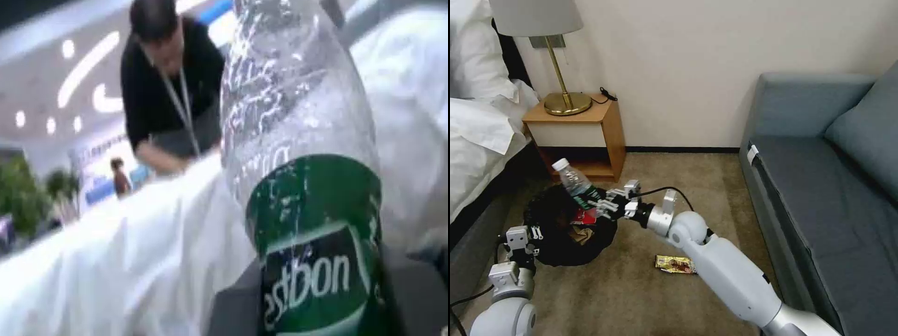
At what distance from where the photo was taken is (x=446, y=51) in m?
0.569

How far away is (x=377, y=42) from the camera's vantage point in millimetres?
739

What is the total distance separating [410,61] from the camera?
62.5 centimetres

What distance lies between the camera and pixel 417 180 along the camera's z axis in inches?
23.38

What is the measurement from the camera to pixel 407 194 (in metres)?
0.595

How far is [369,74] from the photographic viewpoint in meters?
0.684

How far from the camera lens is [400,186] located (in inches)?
23.46
